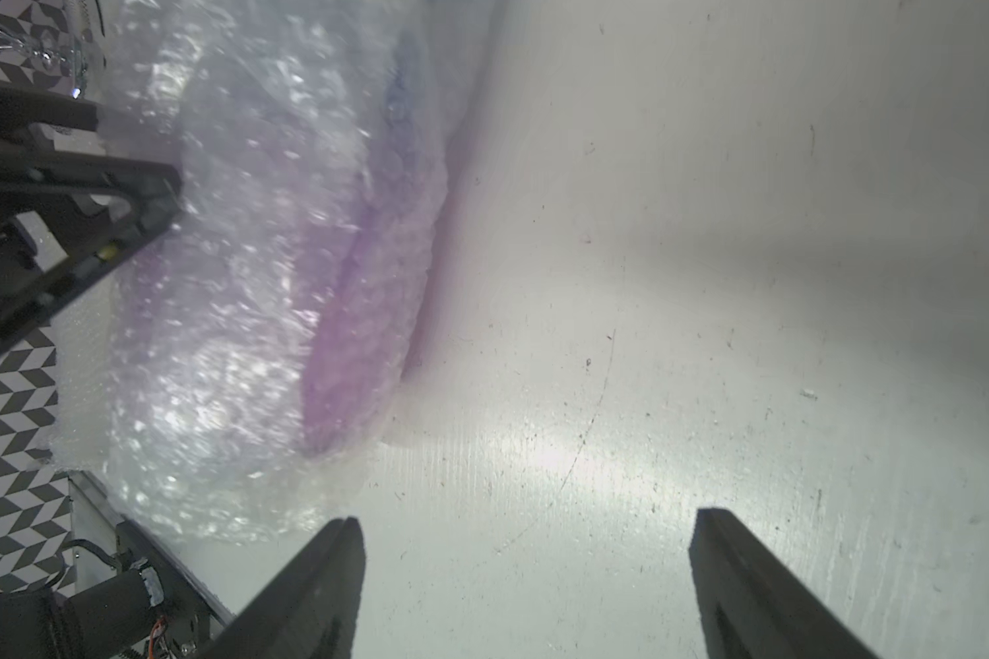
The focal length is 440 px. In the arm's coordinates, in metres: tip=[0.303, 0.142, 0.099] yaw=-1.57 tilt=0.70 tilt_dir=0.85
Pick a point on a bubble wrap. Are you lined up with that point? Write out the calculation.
Bubble wrap: at (297, 39)
Spot straight below the gripper: (608, 424)
Offset right in the picture ~ -0.069 m
Offset up in the picture ~ 0.117 m
Picture right, in the arm's axes = (cos(yaw), sin(yaw)) = (cos(-1.57), sin(-1.57)) = (0.001, -1.000)
Picture up, in the arm's axes = (-sin(yaw), cos(yaw)) = (1.000, 0.001)
Move = offset right * picture right + offset up * picture up = -0.069 * (0.001, -1.000) + 0.117 * (1.000, 0.001) = (0.117, 0.069) m
Target = tip + move = (0.303, 0.142) + (0.117, 0.069) = (0.420, 0.211) m
Distance to move = sqrt(0.117**2 + 0.069**2) = 0.136 m
Lined up (within 0.02 m)? 0.136 >= 0.02, so no
